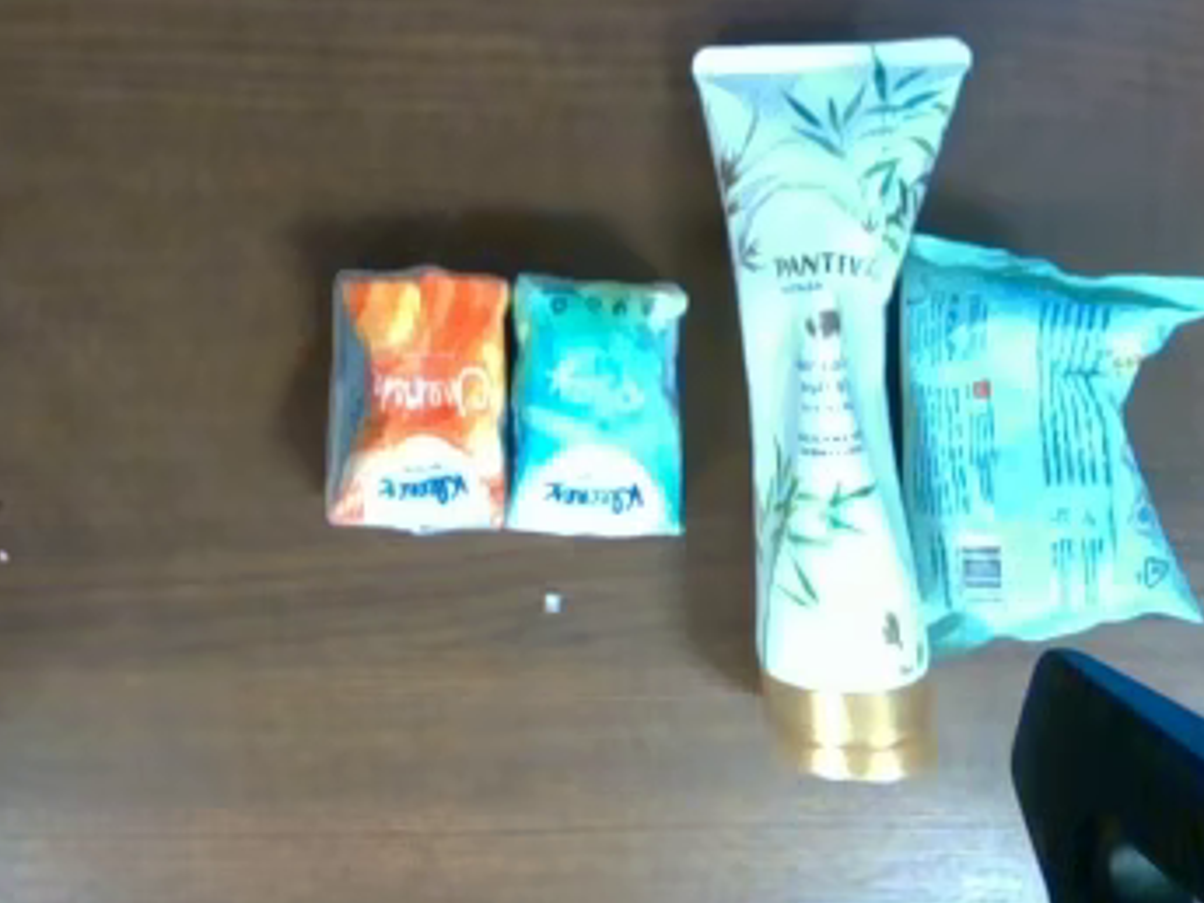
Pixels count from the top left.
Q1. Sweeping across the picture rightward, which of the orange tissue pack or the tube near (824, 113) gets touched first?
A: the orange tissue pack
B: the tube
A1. A

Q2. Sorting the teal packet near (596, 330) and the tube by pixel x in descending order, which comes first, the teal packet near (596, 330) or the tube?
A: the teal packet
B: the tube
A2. B

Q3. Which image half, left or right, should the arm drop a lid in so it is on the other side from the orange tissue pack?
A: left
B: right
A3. B

